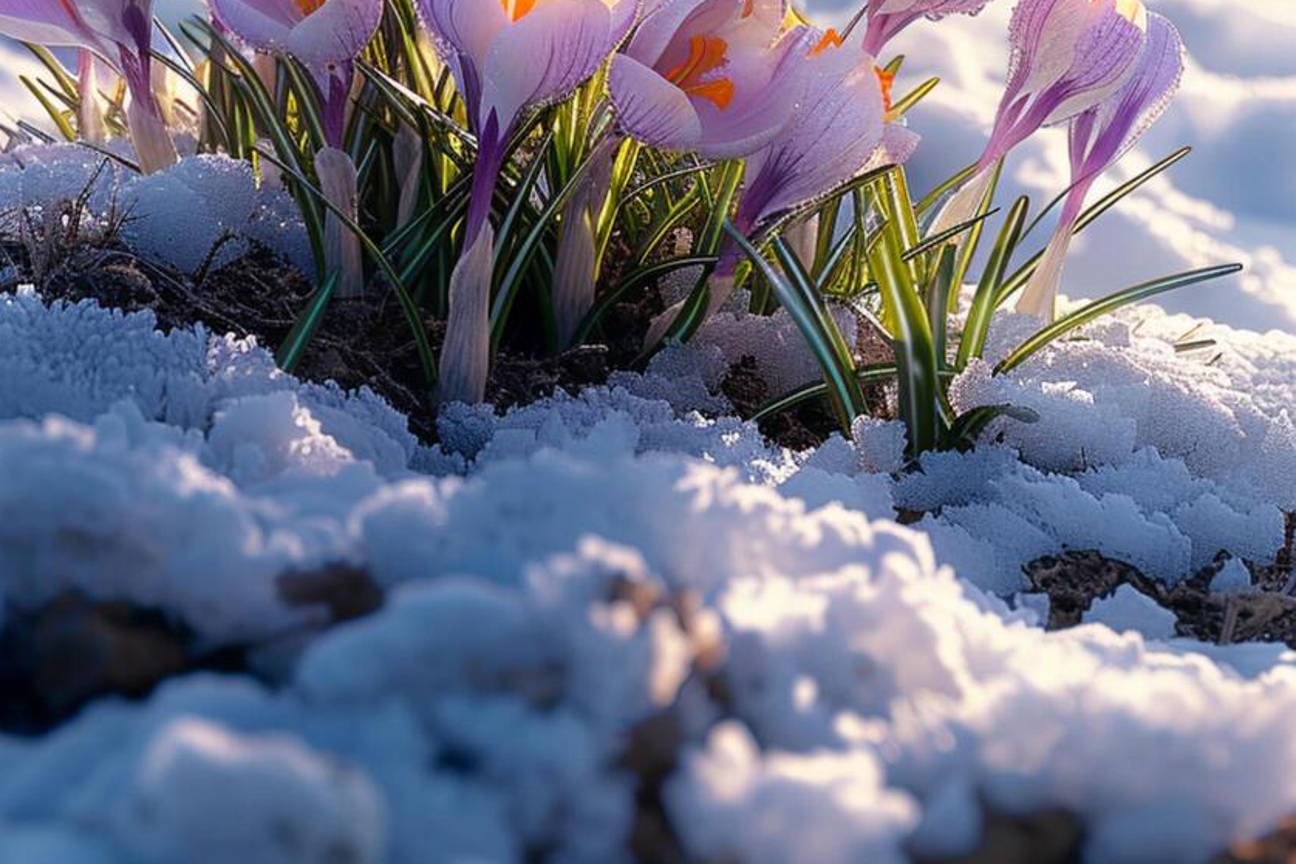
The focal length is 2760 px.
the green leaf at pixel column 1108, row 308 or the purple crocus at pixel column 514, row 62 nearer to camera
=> The purple crocus
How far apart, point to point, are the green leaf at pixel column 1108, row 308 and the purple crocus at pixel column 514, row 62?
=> 166 mm
